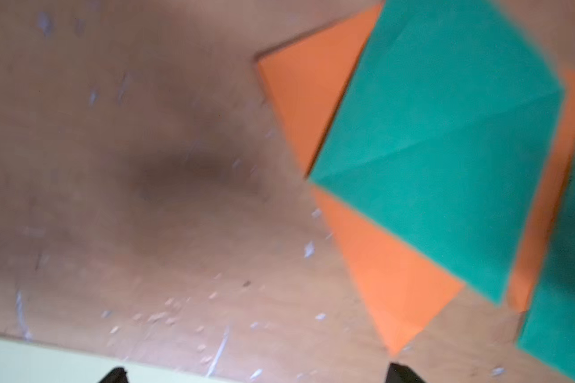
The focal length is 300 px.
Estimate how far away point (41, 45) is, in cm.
13.6
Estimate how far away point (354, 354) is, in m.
0.191
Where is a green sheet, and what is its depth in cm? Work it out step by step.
Location: (432, 156)
Edges: (404, 240), (502, 15)
Span in the image = sqrt((502 - 404)**2 + (240 - 15)**2) = 245 px
Physical span ~ 18.6 cm
Distance = focal length * physical span / span in the image = 300 * 18.6 / 245 = 22.8 cm
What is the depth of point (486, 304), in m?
0.228
